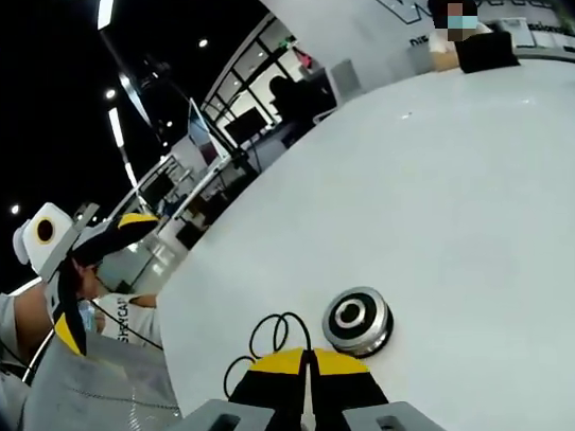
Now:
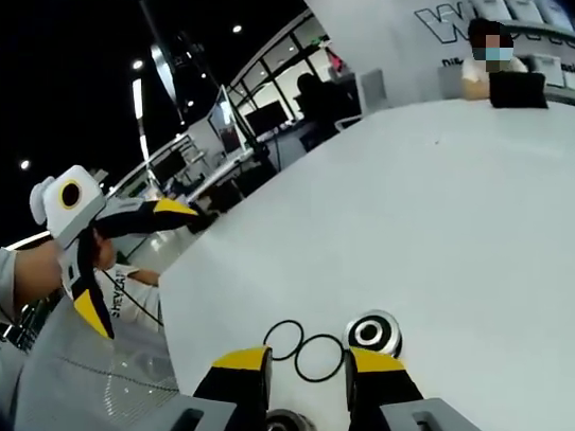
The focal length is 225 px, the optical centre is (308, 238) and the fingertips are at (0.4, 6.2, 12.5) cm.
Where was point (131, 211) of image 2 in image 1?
[100, 233]
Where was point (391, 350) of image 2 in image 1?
[378, 331]
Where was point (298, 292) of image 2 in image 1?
[282, 284]
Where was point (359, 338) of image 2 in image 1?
[339, 321]
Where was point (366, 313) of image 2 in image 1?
[347, 293]
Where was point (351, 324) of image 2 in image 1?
[331, 307]
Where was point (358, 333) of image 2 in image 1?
[338, 315]
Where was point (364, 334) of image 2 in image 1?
[345, 315]
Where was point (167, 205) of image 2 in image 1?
[130, 218]
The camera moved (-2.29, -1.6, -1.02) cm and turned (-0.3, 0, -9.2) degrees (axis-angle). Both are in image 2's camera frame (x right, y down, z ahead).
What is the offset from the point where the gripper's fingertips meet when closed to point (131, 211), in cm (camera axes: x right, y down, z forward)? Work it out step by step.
Match in image 1: (100, 233)
Lens distortion: too large to triangulate
Depth by eye ~ 17.8 cm
Right of the camera ~ -18.3 cm
Down from the camera ~ -2.8 cm
Offset = (right, down, depth) - fingertips = (-18.3, -2.8, 17.8) - (0.4, 6.2, 12.5) = (-18.7, -9.0, 5.3) cm
Between the fingers? no
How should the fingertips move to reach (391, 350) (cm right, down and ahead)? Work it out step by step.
Match in image 1: (378, 331)
Lens distortion: too large to triangulate
Depth by eye ~ 12.8 cm
Right of the camera ~ 5.5 cm
Down from the camera ~ 7.4 cm
Offset = (right, down, depth) - fingertips = (5.5, 7.4, 12.8) - (0.4, 6.2, 12.5) = (5.1, 1.2, 0.3) cm
Between the fingers? no
